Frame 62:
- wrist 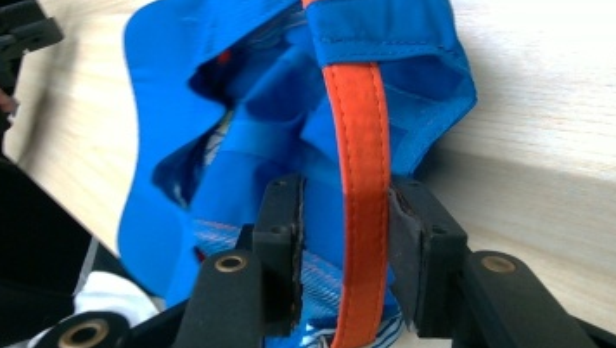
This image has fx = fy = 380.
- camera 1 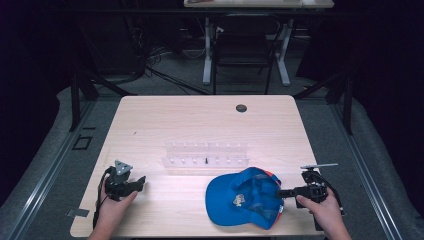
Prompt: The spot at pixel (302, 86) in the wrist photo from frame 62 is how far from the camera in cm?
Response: 16.0

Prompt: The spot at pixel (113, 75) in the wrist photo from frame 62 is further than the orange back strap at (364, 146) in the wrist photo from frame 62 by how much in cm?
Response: 25.3

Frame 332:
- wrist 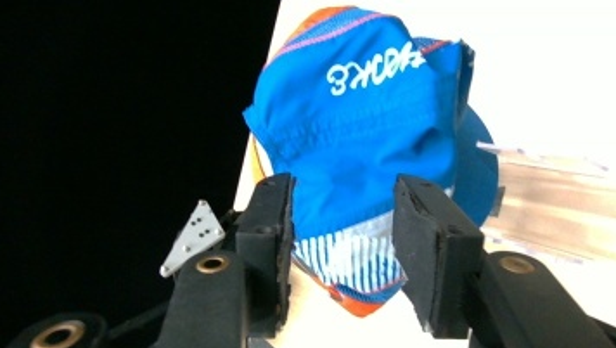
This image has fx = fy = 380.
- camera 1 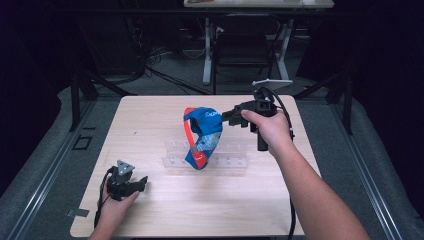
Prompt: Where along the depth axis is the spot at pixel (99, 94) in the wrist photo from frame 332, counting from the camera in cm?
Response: 103.2

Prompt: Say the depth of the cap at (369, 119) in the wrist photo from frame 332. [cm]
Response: 16.5

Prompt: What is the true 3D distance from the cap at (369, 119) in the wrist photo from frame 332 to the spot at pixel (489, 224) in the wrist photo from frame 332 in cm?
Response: 21.1

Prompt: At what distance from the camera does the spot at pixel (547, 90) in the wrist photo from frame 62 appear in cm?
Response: 12.5

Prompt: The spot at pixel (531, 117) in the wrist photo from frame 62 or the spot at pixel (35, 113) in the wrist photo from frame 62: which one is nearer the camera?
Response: spot at pixel (531, 117) in the wrist photo from frame 62

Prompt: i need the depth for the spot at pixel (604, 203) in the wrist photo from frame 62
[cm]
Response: 11.2

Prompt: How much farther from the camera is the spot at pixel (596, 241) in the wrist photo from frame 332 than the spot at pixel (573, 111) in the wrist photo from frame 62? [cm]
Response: 14.4

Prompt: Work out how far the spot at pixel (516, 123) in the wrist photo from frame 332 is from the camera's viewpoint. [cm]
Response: 32.1

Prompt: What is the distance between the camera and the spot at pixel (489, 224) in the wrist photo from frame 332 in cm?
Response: 31.9

